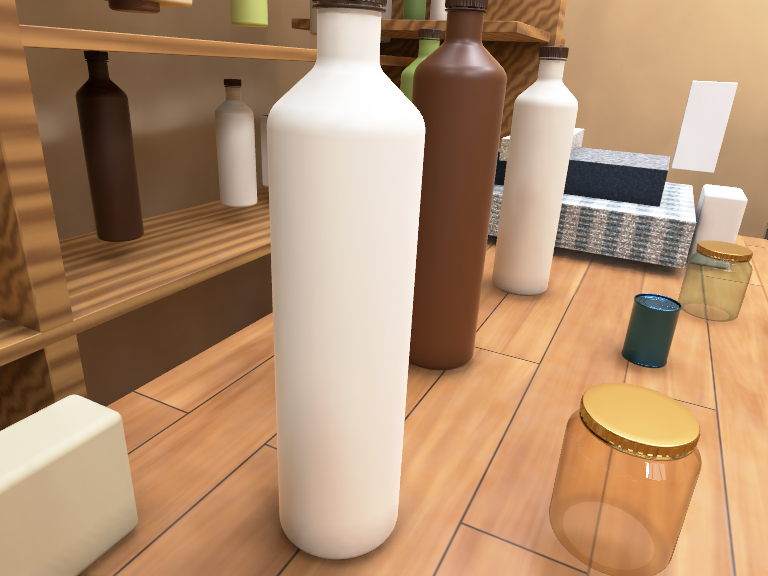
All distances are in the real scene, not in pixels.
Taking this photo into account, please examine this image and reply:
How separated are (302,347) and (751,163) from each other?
2.552 meters

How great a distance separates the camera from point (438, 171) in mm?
642

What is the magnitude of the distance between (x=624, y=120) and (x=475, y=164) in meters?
2.147

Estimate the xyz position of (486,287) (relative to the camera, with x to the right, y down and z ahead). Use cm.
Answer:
(19.4, -0.1, 103.8)

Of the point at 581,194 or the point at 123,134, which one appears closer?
the point at 123,134

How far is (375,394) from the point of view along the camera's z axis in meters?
0.397

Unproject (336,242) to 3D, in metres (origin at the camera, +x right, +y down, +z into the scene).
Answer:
(-0.030, -0.029, 0.346)

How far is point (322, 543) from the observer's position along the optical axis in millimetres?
442

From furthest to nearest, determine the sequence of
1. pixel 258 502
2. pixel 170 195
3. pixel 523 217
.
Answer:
pixel 170 195
pixel 523 217
pixel 258 502

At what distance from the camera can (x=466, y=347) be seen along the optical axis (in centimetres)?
74.1

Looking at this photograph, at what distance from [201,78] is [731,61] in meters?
2.094

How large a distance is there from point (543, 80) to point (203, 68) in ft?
5.103

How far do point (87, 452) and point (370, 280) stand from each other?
25.0 centimetres

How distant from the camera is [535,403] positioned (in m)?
0.681

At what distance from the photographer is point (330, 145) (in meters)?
0.324

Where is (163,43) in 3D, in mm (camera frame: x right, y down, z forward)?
(-407, -451, 1013)

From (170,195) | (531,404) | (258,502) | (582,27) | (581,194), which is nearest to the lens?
(258,502)

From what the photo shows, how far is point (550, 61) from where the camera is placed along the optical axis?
0.883 m

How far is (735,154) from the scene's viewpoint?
231.0 centimetres

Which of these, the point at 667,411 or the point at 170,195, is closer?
the point at 667,411

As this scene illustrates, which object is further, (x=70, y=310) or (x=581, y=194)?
(x=581, y=194)

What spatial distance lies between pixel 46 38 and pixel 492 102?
0.684m

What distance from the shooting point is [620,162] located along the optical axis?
1.249 meters
